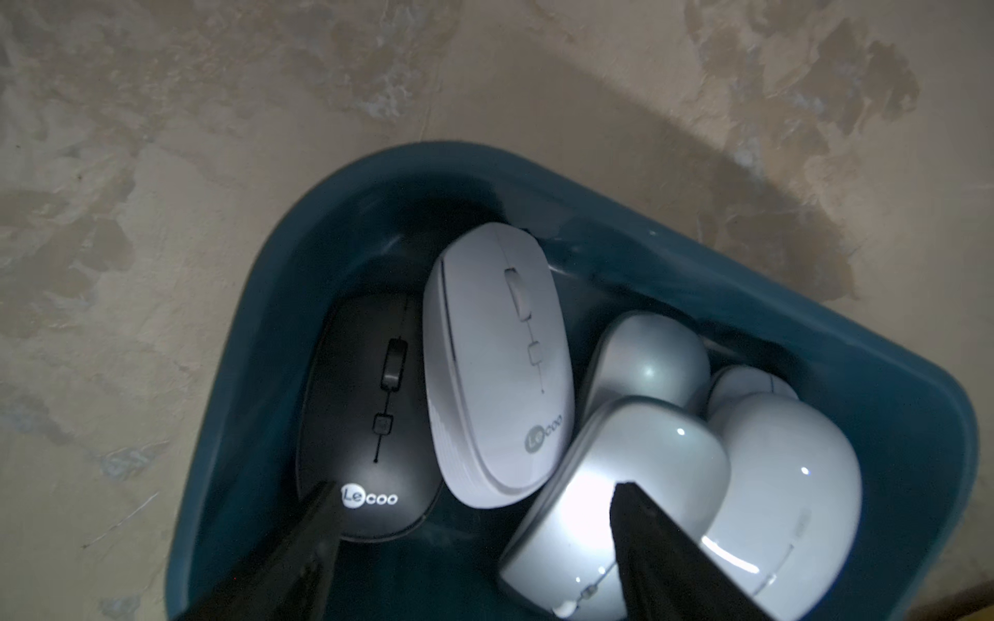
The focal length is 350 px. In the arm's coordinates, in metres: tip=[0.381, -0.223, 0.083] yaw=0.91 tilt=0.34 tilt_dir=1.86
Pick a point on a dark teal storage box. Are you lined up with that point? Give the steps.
Dark teal storage box: at (412, 583)
Where the gripper would land: (474, 473)
Gap right in the picture ≈ -0.021 m
Gap up in the picture ≈ -0.072 m
Picture right, in the arm's axes = (cos(yaw), sin(yaw)) = (cos(0.91), sin(0.91)) = (0.614, 0.790)
Picture up, in the arm's axes = (-sin(yaw), cos(yaw)) = (-0.790, 0.614)
Move = gap right · picture right + gap up · picture up = -0.021 · (0.614, 0.790) + (-0.072) · (-0.790, 0.614) = (0.044, -0.061) m
Target = tip + move = (0.381, -0.223) + (0.044, -0.061) = (0.425, -0.284) m
Distance to move = √(0.044² + (-0.061)²) = 0.075 m
Lined up (within 0.02 m)? 0.075 ≥ 0.02, so no
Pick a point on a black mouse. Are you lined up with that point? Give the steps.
Black mouse: at (364, 445)
Where the gripper would land: (474, 473)
Gap right in the picture ≈ -0.034 m
Gap up in the picture ≈ -0.001 m
Picture right, in the arm's axes = (cos(yaw), sin(yaw)) = (cos(0.91), sin(0.91)) = (0.614, 0.790)
Picture up, in the arm's axes = (-sin(yaw), cos(yaw)) = (-0.790, 0.614)
Move = gap right · picture right + gap up · picture up = -0.034 · (0.614, 0.790) + (-0.001) · (-0.790, 0.614) = (-0.020, -0.027) m
Target = tip + move = (0.381, -0.223) + (-0.020, -0.027) = (0.361, -0.250) m
Distance to move = √((-0.020)² + (-0.027)²) = 0.034 m
Lined up (within 0.02 m)? 0.034 ≥ 0.02, so no
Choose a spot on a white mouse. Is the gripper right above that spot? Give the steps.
White mouse: at (498, 371)
Where the gripper would land: (474, 473)
Gap right in the picture ≈ 0.009 m
Gap up in the picture ≈ 0.027 m
Picture right, in the arm's axes = (cos(yaw), sin(yaw)) = (cos(0.91), sin(0.91)) = (0.614, 0.790)
Picture up, in the arm's axes = (-sin(yaw), cos(yaw)) = (-0.790, 0.614)
Move = gap right · picture right + gap up · picture up = 0.009 · (0.614, 0.790) + 0.027 · (-0.790, 0.614) = (-0.016, 0.024) m
Target = tip + move = (0.381, -0.223) + (-0.016, 0.024) = (0.365, -0.199) m
Distance to move = √((-0.016)² + 0.024²) = 0.029 m
Lined up (within 0.02 m)? 0.029 ≥ 0.02, so no
